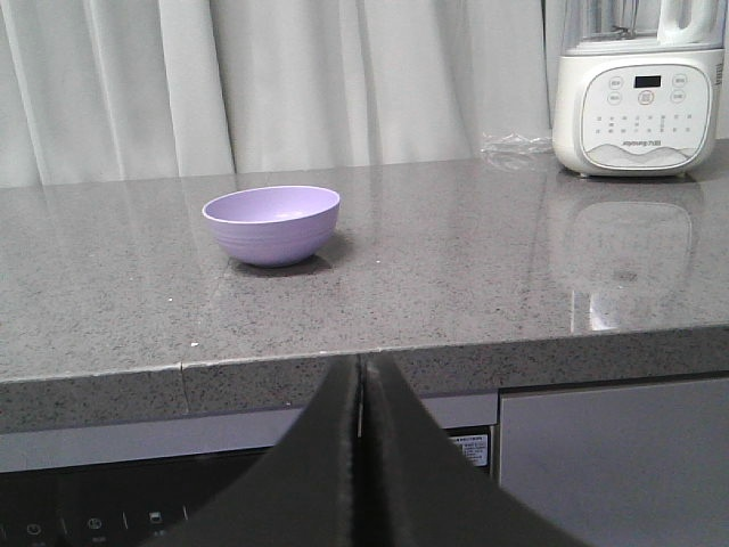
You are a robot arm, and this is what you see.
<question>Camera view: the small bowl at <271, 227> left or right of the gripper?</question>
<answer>left</answer>
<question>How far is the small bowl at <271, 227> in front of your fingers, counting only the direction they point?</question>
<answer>approximately 0.368 m</answer>
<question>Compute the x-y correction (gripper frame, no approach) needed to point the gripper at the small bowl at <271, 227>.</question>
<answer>left: 0.075 m, down: 0.082 m</answer>
